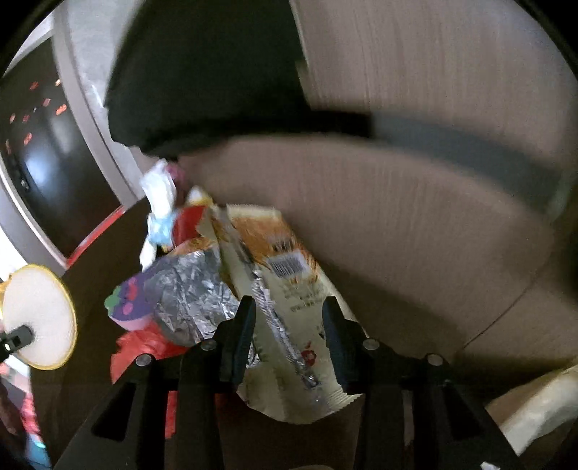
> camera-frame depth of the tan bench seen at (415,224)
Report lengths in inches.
4.5 inches
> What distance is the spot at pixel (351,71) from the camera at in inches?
3.0 inches
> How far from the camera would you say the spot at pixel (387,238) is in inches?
5.4 inches
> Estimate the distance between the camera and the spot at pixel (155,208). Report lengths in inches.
9.1 inches
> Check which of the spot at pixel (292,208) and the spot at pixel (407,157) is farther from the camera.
the spot at pixel (292,208)
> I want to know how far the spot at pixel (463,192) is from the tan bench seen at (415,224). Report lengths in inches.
1.5 inches
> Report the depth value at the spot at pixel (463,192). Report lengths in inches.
3.1 inches
